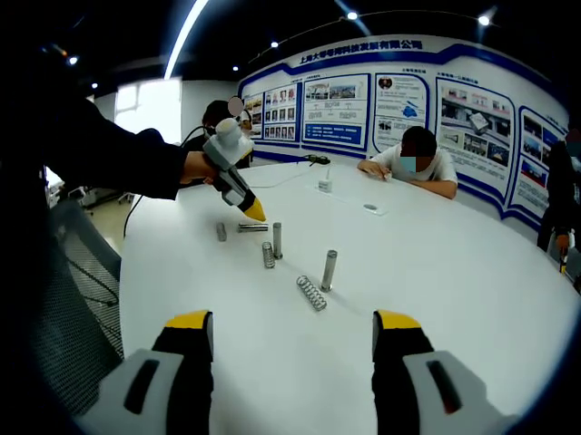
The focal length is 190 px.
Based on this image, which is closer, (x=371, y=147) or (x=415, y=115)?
(x=415, y=115)

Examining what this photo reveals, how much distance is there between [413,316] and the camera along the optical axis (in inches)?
7.24

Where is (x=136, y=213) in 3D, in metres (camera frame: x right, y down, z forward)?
(-0.464, -0.031, 0.423)

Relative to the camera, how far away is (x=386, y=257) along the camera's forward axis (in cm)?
29.7

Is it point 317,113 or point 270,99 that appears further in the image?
point 270,99

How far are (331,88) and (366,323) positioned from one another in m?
2.826

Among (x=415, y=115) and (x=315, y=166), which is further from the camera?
(x=415, y=115)

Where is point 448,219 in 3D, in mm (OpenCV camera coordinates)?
(507, -13, 474)

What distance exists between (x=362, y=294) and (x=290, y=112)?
129.95 inches

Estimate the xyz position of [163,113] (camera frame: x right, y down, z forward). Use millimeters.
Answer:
(-2913, -2476, 3011)

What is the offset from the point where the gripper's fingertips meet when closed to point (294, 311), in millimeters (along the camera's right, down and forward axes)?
(-3, 38, 76)

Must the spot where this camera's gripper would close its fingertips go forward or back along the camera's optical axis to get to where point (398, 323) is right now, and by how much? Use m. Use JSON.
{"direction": "back", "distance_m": 0.043}

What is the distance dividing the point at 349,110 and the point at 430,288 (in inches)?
98.17

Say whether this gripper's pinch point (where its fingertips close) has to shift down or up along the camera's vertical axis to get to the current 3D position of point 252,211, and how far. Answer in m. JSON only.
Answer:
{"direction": "up", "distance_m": 0.084}

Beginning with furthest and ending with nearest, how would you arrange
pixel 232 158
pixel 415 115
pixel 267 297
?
1. pixel 415 115
2. pixel 232 158
3. pixel 267 297

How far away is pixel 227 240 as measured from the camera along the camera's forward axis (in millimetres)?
330

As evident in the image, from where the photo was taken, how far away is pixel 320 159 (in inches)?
44.18

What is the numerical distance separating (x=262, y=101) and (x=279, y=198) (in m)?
3.762

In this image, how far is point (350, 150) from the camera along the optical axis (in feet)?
7.598

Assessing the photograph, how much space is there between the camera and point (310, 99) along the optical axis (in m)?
2.477

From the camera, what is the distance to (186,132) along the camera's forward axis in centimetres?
362.5

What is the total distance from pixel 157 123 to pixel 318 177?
14.319 ft

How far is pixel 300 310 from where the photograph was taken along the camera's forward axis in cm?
20.3

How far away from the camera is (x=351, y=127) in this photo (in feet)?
7.107

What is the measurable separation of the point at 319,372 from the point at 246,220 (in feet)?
1.091

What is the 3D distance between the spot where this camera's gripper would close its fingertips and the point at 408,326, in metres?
0.075

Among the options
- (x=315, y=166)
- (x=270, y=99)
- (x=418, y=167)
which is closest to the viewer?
(x=418, y=167)
